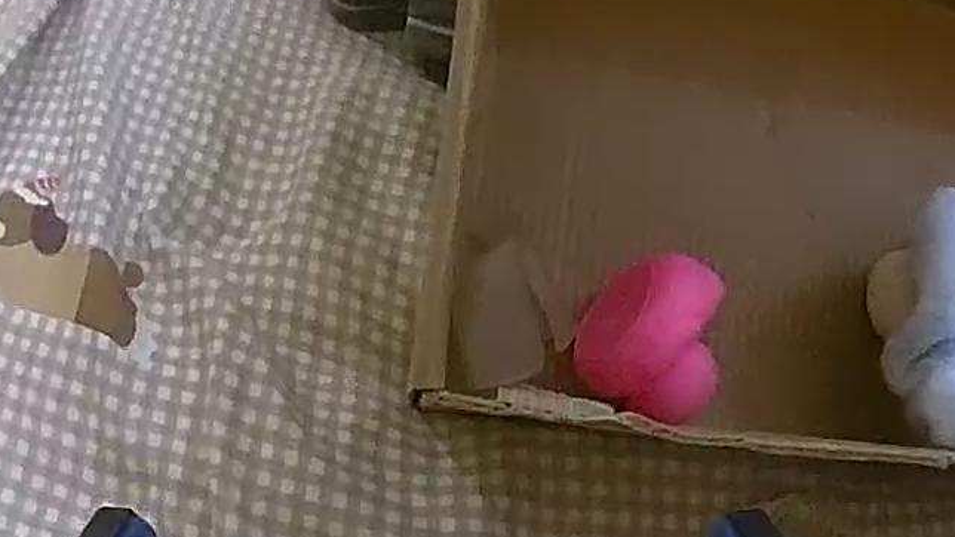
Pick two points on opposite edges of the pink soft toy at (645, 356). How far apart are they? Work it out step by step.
True size ≈ 4.7 cm
Endpoints: (629, 412), (677, 253)
Apparent size = sqrt((677 - 629)^2 + (412 - 253)^2) = 166 px
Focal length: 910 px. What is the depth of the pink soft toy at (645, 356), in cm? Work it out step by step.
Depth = focal length * true size / apparent size = 910 * 4.7 / 166 = 25.8 cm
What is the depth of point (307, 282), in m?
0.284
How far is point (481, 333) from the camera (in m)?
0.268
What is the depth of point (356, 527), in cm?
23.3
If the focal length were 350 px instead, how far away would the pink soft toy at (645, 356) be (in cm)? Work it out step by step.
Depth = focal length * true size / apparent size = 350 * 4.7 / 166 = 9.9 cm
